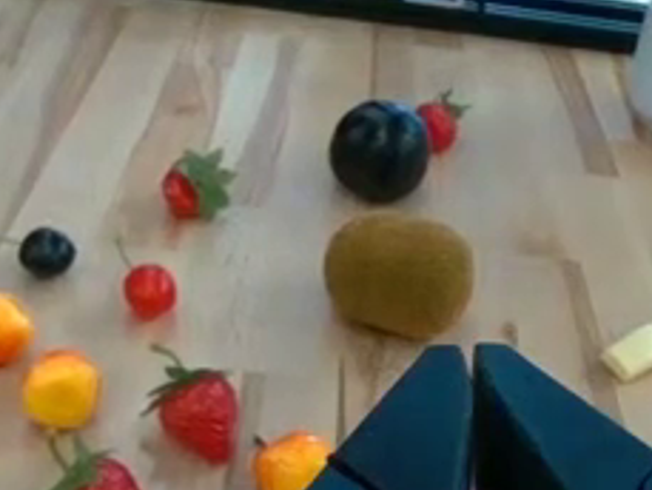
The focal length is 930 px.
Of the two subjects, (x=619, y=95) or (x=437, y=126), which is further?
(x=619, y=95)

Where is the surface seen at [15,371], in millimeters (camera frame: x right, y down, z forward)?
(-133, 54, 411)

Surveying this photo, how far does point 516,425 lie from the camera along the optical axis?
0.271 feet

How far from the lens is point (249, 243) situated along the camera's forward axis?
50.0cm

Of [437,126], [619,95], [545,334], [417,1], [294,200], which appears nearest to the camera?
[545,334]

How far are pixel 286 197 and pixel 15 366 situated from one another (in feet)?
0.609

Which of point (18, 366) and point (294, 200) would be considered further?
point (294, 200)

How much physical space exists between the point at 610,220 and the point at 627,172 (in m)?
0.063

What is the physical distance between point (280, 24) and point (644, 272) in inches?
14.24

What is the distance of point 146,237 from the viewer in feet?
1.622

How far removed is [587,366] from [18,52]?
438 mm

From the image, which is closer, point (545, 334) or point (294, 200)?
point (545, 334)

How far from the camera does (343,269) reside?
439 millimetres

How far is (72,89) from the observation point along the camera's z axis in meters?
0.614

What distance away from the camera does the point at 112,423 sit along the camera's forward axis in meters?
0.393

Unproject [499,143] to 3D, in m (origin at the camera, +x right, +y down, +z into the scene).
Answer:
(0.117, -0.068, 0.615)

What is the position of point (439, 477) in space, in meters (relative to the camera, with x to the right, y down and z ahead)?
(0.009, 0.018, 0.072)

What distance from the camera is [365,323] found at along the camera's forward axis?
446 millimetres

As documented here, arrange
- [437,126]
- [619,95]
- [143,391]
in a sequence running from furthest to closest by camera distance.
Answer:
[619,95]
[437,126]
[143,391]

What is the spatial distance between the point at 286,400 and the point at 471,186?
216 millimetres

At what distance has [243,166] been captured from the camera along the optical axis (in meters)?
0.560

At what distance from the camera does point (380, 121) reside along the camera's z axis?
528 mm

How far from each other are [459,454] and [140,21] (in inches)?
26.68
